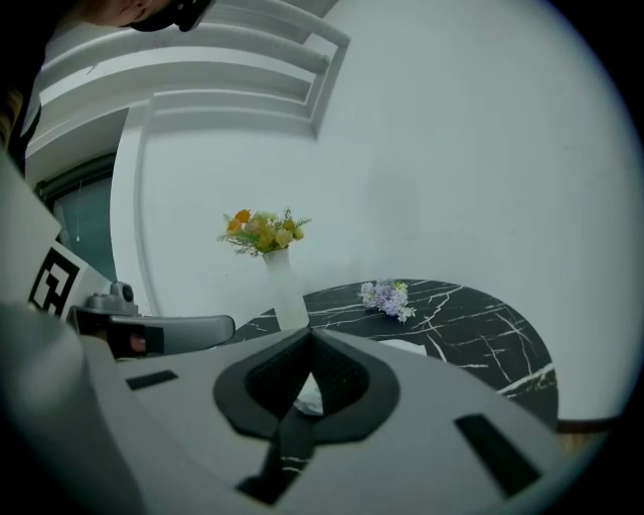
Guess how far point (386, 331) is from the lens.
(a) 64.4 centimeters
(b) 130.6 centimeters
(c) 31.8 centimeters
c
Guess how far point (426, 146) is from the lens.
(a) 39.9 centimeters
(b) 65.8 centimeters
a
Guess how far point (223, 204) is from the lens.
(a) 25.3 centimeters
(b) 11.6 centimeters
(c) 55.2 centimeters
c
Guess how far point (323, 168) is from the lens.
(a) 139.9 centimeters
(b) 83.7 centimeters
b
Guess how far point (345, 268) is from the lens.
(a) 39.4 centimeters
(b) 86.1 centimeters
b
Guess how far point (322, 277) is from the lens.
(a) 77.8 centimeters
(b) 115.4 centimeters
a
